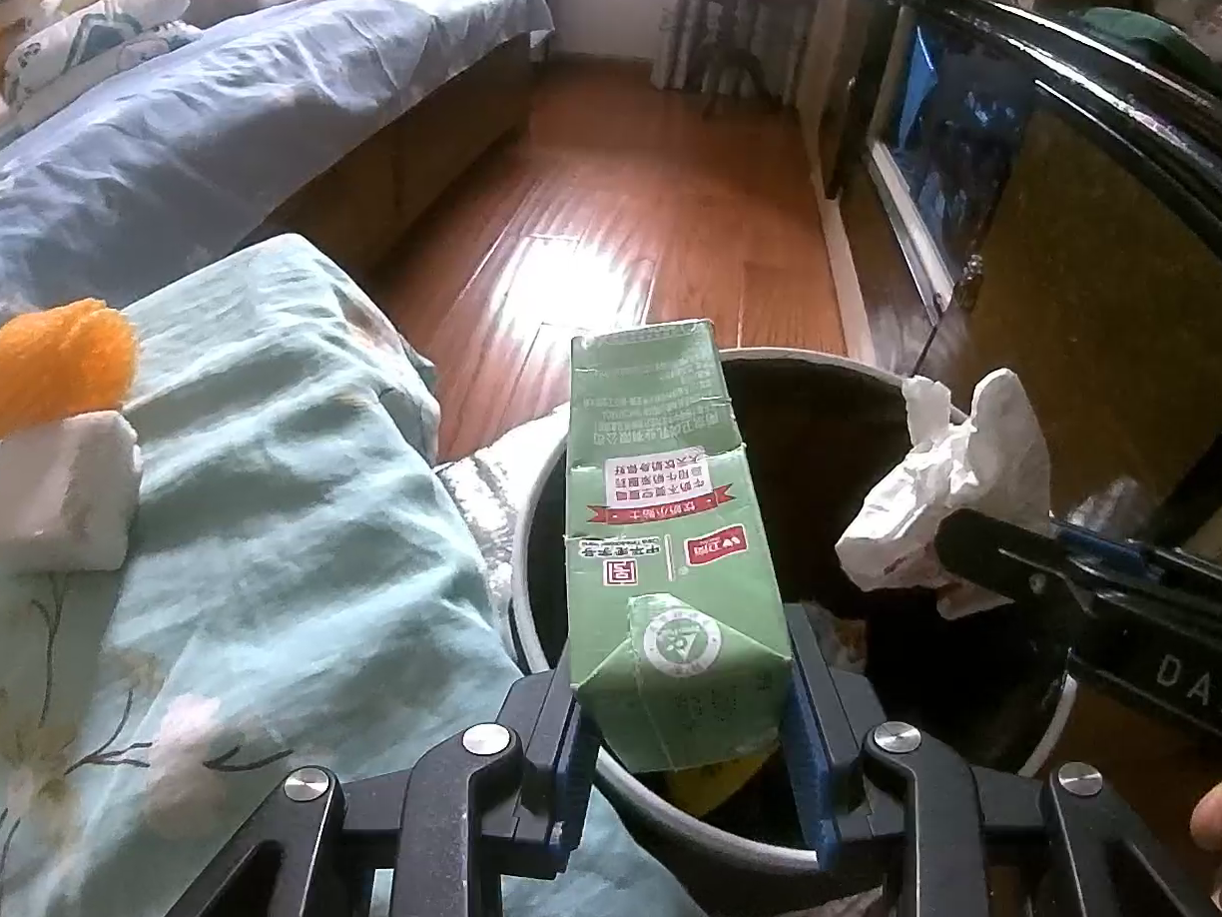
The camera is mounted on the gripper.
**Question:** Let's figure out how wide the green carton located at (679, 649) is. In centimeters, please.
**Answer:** 3.2 centimeters.

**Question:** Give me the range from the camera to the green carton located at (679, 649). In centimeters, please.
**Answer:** 8.5 centimeters.

